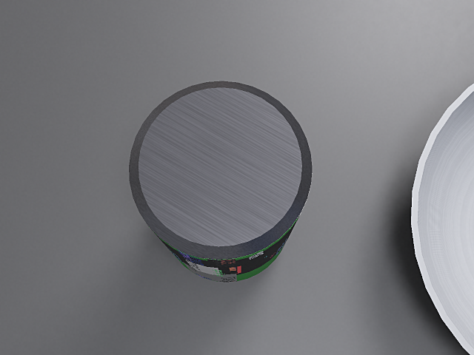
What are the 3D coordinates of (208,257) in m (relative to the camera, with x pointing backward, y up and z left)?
(-0.239, -0.028, 0.010)

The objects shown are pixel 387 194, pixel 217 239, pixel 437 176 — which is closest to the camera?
pixel 217 239

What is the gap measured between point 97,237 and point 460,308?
18.6 centimetres

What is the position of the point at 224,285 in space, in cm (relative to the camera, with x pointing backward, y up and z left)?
(-35.4, -5.6, 0.7)

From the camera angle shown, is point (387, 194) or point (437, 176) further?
point (387, 194)

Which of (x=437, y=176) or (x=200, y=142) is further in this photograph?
(x=437, y=176)

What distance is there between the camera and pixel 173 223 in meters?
0.238

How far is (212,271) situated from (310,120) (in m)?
0.121

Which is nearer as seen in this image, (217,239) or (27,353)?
(217,239)

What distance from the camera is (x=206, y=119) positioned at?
0.807ft

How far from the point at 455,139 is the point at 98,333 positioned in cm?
20.6

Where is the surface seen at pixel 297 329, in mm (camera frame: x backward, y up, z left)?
(-349, -78, -31)

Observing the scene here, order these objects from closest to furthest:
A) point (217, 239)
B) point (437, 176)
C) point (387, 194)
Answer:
point (217, 239), point (437, 176), point (387, 194)

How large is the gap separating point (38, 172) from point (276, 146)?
173 mm

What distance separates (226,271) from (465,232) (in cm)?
14.0

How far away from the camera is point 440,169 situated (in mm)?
342

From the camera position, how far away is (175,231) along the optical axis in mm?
237

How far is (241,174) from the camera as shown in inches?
9.51

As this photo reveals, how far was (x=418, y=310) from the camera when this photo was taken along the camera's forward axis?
35.1 cm

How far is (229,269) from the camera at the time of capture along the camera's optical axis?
11.03 inches

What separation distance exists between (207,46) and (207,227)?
171 millimetres

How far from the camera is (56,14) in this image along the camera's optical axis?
0.388m

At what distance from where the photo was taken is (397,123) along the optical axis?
14.66 inches
